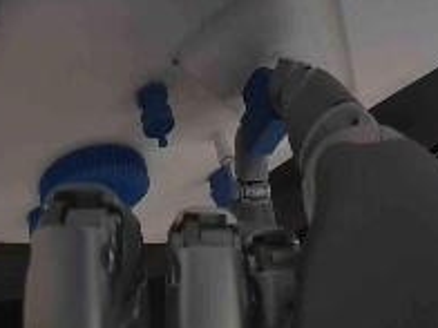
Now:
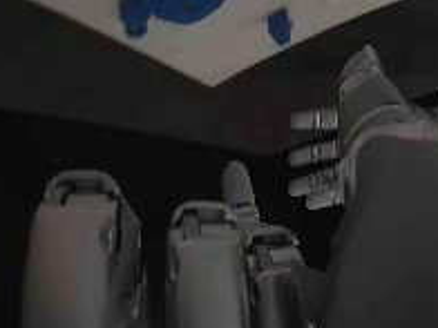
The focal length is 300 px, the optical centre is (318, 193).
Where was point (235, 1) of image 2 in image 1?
[161, 180]
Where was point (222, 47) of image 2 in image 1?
[164, 213]
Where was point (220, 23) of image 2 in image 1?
[153, 197]
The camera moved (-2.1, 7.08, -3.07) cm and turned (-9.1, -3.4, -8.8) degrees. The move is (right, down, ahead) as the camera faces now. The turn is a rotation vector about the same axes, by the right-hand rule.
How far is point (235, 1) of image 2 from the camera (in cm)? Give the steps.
Same point in image 1: (161, 180)
Lens distortion: too large to triangulate
Estimated depth ≈ 21.7 cm
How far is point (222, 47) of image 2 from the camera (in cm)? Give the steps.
Same point in image 1: (164, 213)
Lens distortion: too large to triangulate
Estimated depth ≈ 27.2 cm
